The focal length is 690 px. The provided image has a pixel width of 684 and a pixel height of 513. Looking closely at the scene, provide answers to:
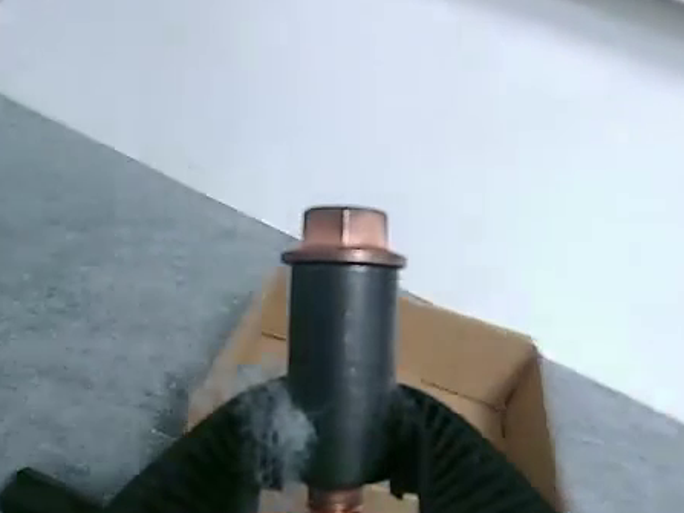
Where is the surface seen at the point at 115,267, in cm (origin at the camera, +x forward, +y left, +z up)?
(43.0, 13.8, -0.7)

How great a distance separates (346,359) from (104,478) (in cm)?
21.8

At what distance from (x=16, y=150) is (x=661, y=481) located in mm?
498

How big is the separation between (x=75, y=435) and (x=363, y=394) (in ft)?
0.767

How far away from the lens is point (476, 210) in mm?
469

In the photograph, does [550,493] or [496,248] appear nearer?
[550,493]

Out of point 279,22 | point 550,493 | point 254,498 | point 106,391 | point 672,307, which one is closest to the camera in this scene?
point 254,498

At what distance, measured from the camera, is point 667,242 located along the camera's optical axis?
0.423m

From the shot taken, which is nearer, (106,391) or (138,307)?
(106,391)

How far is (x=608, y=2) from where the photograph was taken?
40.1cm

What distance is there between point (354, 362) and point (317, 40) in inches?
15.92

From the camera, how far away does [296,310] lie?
116 mm

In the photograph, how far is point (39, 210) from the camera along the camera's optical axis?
1.527 feet

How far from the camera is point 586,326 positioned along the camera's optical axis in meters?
0.462

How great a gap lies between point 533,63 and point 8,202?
1.146 feet

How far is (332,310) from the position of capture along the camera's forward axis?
0.113 metres

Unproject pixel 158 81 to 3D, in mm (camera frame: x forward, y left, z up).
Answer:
(545, 141, 135)

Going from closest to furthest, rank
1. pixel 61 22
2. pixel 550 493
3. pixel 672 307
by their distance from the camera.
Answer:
pixel 550 493 < pixel 672 307 < pixel 61 22

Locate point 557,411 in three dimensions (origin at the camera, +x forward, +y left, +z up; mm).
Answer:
(434, -138, -99)

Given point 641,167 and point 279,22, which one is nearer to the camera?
point 641,167

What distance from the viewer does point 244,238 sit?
1.671 ft

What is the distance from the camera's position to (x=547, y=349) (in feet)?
1.576

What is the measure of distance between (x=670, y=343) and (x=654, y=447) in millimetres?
68
